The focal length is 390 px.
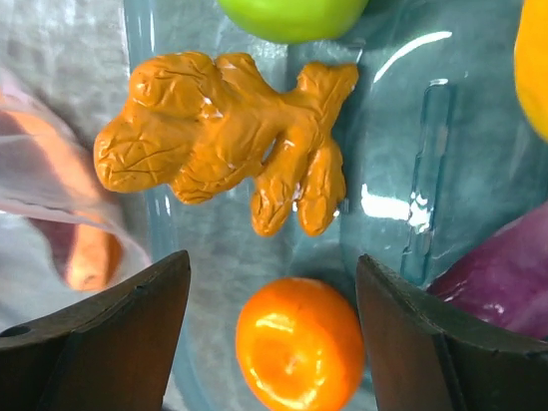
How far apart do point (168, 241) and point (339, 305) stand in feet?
0.587

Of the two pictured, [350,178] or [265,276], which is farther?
[265,276]

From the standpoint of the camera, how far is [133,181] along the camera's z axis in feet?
0.573

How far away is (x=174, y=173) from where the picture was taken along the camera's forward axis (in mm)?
181

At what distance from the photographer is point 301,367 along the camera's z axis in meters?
0.211

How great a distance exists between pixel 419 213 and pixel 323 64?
3.68 inches

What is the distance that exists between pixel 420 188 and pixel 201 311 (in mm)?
223

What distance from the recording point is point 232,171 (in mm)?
186

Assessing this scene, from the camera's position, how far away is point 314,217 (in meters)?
0.216

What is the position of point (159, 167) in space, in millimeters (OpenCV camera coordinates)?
(-51, -17, 175)

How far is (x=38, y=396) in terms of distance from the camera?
2.39 inches

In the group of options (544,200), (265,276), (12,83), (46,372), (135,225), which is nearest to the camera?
(46,372)

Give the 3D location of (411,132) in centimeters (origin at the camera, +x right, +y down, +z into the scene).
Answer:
(7.1, -3.8, 20.1)

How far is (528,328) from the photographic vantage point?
15.1 centimetres

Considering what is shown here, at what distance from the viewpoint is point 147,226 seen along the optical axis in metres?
0.352

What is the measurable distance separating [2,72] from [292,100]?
376mm

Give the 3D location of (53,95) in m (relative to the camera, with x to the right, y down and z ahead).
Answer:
(-0.208, -0.104, 0.373)

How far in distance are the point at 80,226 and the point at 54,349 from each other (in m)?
0.286

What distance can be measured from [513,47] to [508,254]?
0.295 feet

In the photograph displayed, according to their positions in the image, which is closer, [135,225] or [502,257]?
[502,257]

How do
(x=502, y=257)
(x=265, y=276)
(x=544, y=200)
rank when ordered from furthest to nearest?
(x=265, y=276) → (x=544, y=200) → (x=502, y=257)

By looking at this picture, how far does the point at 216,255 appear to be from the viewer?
1.023 ft
